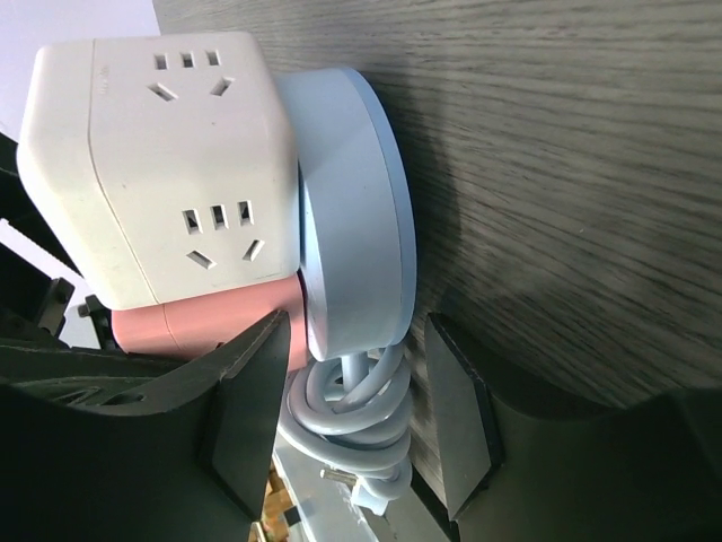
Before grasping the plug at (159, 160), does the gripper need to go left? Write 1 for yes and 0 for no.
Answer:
1
